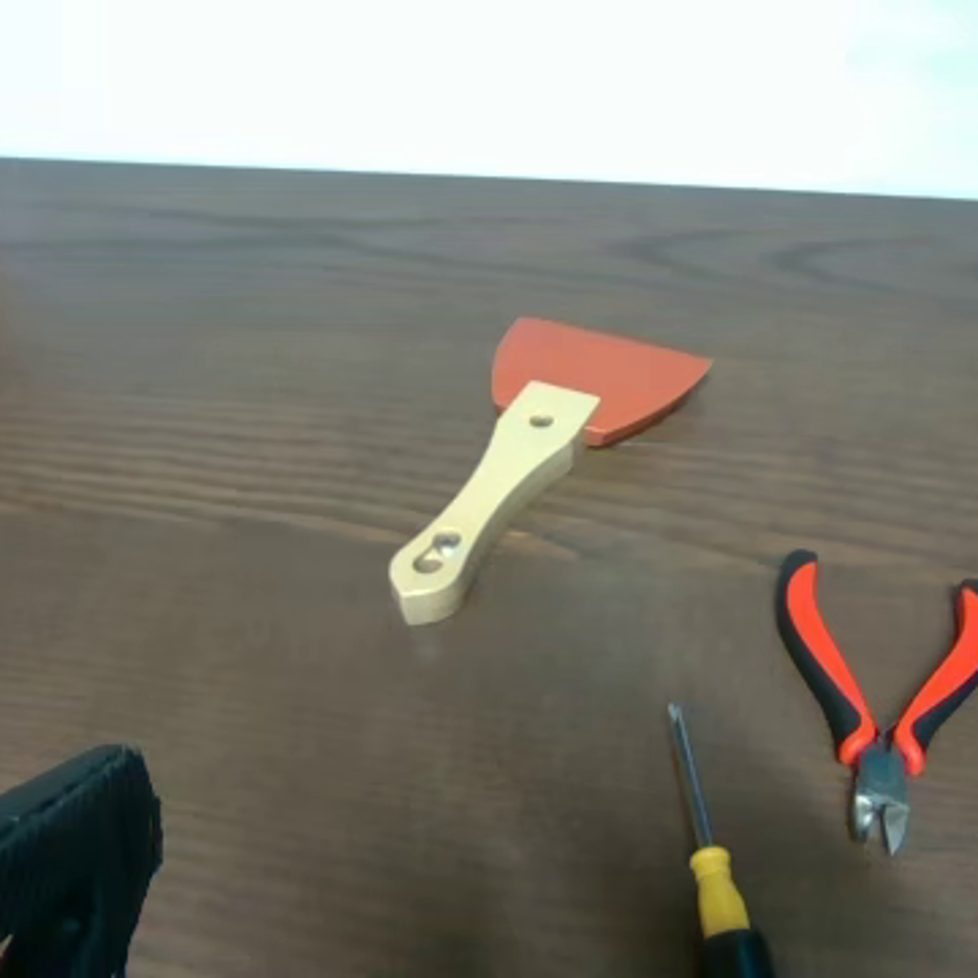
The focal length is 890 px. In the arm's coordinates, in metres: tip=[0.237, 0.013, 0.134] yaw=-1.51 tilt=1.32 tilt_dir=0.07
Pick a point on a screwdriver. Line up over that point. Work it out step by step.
Screwdriver: pixel (737, 938)
Spot straight below the gripper: below the image
Gap right in the image ≈ 0.036 m
Gap up in the image ≈ 0.040 m
Image right, in the arm's axes = (cos(yaw), sin(yaw)) = (cos(-1.51), sin(-1.51)) = (0.061, -0.998)
Image up, in the arm's axes = (-sin(yaw), cos(yaw)) = (0.998, 0.061)
Move = gap right × image right + gap up × image up = 0.036 × (0.061, -0.998) + 0.040 × (0.998, 0.061) = (0.042, -0.033) m
New position = tip + move = (0.237, 0.013) + (0.042, -0.033) = (0.279, -0.020) m
Length of the move = √(0.042² + (-0.033)²) = 0.053 m
Lined up to begin with (within 0.02 m)? 0.053 ≥ 0.02, so no
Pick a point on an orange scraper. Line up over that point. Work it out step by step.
Orange scraper: pixel (588, 384)
Spot straight below the gripper: below the image
Gap right in the image ≈ -0.001 m
Gap up in the image ≈ 0.274 m
Image right, in the arm's axes = (cos(yaw), sin(yaw)) = (cos(-1.51), sin(-1.51)) = (0.061, -0.998)
Image up, in the arm's axes = (-sin(yaw), cos(yaw)) = (0.998, 0.061)
Move = gap right × image right + gap up × image up = -0.001 × (0.061, -0.998) + 0.274 × (0.998, 0.061) = (0.273, 0.018) m
New position = tip + move = (0.237, 0.013) + (0.273, 0.018) = (0.510, 0.031) m
Length of the move = √(0.273² + 0.018²) = 0.274 m
Lined up to begin with (within 0.02 m)? 0.274 ≥ 0.02, so no
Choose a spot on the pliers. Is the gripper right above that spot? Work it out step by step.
Pliers: pixel (889, 759)
Spot straight below the gripper: below the image
Gap right in the image ≈ 0.087 m
Gap up in the image ≈ 0.092 m
Image right, in the arm's axes = (cos(yaw), sin(yaw)) = (cos(-1.51), sin(-1.51)) = (0.061, -0.998)
Image up, in the arm's axes = (-sin(yaw), cos(yaw)) = (0.998, 0.061)
Move = gap right × image right + gap up × image up = 0.087 × (0.061, -0.998) + 0.092 × (0.998, 0.061) = (0.097, -0.081) m
New position = tip + move = (0.237, 0.013) + (0.097, -0.081) = (0.334, -0.068) m
Length of the move = √(0.097² + (-0.081)²) = 0.126 m
Lined up (within 0.02 m)? 0.126 ≥ 0.02, so no
